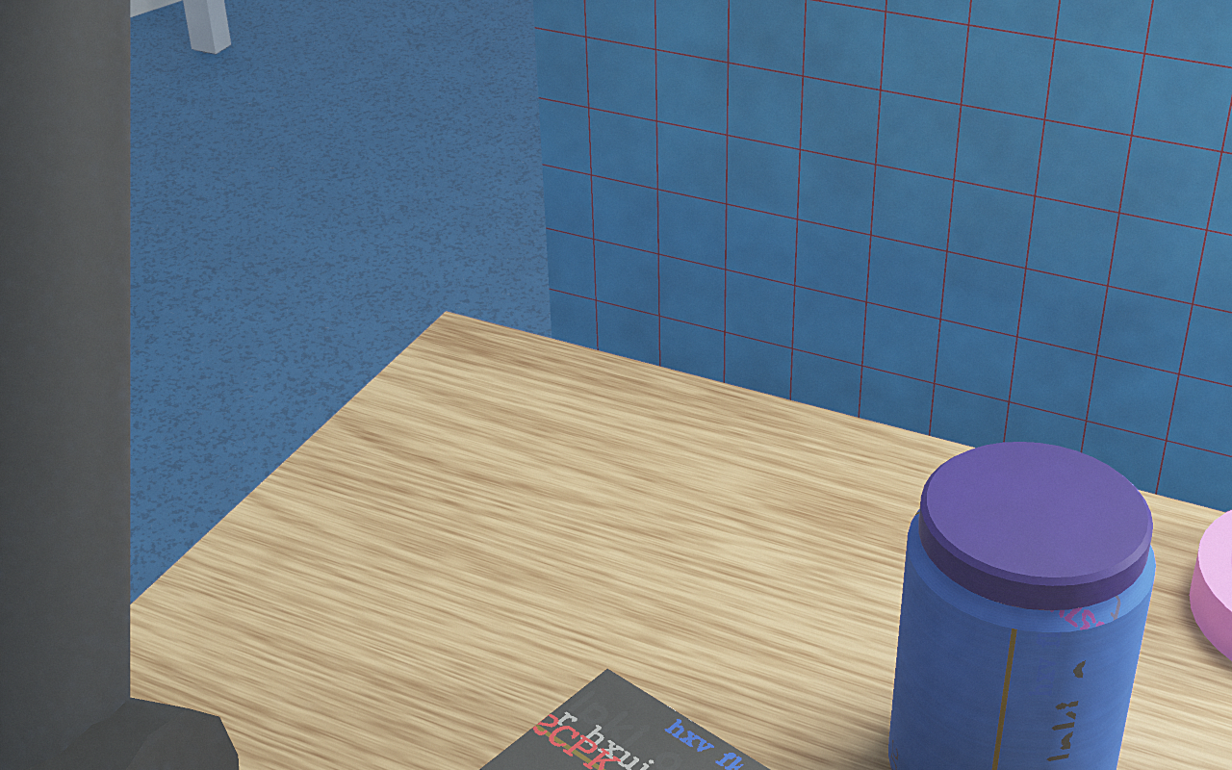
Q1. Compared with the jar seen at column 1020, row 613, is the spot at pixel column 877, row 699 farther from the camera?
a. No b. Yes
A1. b

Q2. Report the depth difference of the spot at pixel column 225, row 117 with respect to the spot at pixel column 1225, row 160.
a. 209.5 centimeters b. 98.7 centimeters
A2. a

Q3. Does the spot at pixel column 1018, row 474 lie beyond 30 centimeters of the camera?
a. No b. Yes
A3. b

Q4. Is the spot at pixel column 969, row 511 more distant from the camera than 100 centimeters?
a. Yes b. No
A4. b

